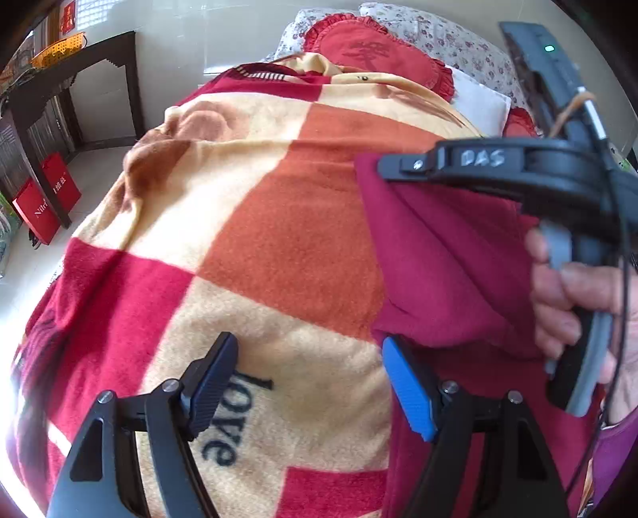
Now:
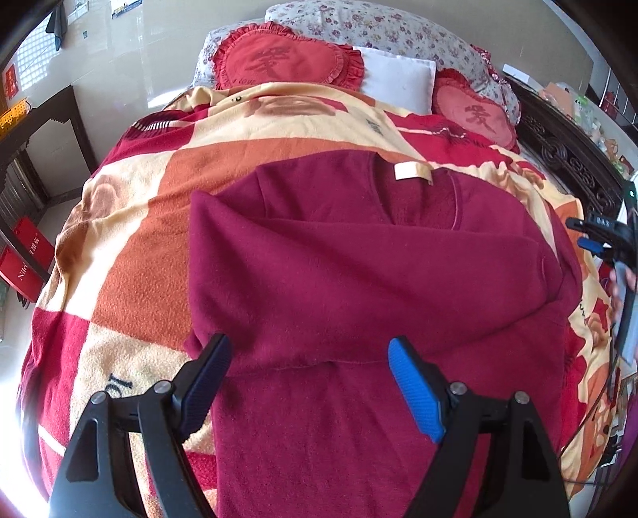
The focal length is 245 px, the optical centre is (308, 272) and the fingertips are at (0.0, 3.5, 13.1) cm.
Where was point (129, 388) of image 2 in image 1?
[268, 388]
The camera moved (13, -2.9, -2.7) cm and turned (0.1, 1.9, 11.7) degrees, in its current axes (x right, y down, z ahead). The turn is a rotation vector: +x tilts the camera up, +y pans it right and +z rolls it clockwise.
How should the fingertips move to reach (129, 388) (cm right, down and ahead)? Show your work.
Match in image 1: (268, 388)
Lens distortion: too large to triangulate
Depth by eye ~ 13.7 cm
Right of the camera ~ -13.9 cm
Down from the camera ~ 9.0 cm
Offset = (right, down, depth) - fingertips = (-13.9, 9.0, 13.7) - (0.0, 3.5, 13.1) = (-13.9, 5.5, 0.6) cm
Is that point where the fingertips would close? no
